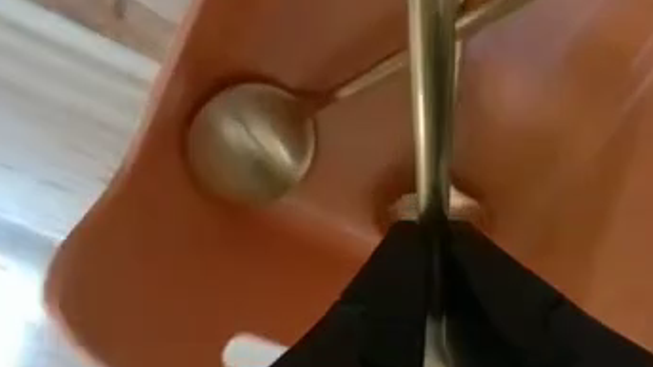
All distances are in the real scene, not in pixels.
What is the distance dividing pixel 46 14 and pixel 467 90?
0.428ft

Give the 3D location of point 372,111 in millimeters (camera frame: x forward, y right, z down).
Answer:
(197, 15, -23)

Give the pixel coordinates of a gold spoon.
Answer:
[427,8]

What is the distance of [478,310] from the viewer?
73mm

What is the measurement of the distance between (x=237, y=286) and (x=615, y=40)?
0.447 ft

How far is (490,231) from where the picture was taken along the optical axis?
0.714 feet

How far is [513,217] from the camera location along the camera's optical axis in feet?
0.70

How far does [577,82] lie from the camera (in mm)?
184

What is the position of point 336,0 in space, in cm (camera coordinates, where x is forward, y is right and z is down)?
(17.9, 0.3, -5.4)

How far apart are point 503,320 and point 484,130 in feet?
0.45

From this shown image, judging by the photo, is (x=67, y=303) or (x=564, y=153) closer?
(x=67, y=303)

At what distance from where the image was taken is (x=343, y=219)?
8.71 inches

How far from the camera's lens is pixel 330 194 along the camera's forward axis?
0.710 ft

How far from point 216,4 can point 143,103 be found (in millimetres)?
44

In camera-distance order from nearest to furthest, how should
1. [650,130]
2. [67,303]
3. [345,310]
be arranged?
1. [345,310]
2. [67,303]
3. [650,130]

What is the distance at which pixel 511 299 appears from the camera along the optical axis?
7.3cm

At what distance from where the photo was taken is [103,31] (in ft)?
0.63

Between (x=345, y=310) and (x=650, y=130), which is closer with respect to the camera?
(x=345, y=310)
